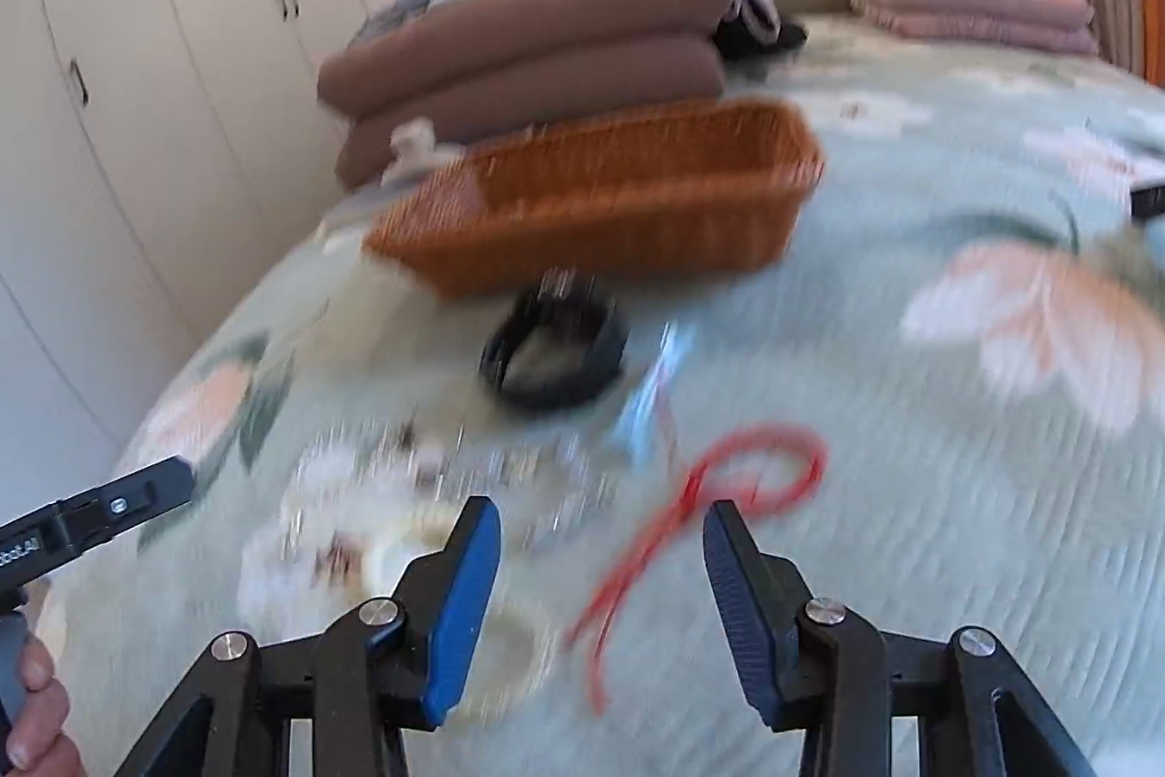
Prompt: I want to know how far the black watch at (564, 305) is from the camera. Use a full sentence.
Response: As far as I can tell, the black watch at (564, 305) is 0.252 m from the camera.

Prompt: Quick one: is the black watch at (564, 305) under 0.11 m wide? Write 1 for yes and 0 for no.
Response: 1

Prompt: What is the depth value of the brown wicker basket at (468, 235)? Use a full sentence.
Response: Relative to the camera, the brown wicker basket at (468, 235) sits at a depth of 0.279 m.

